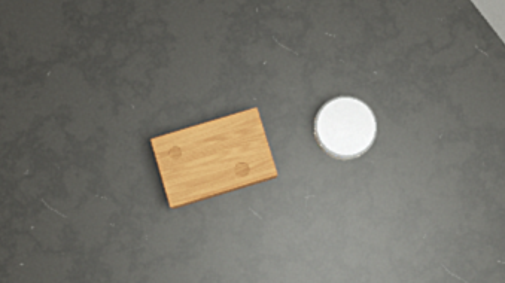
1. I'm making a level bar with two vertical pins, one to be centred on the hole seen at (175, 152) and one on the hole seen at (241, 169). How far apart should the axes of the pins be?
0.091 metres
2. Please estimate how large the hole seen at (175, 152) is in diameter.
0.017 metres
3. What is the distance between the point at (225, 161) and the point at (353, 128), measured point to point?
0.179 metres
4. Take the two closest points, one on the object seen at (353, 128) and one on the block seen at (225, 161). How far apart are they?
0.067 metres
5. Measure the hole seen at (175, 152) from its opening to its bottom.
0.009 metres
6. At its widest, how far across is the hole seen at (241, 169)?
0.020 metres
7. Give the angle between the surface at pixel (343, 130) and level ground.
0 degrees
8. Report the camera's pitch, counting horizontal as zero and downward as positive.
83 degrees
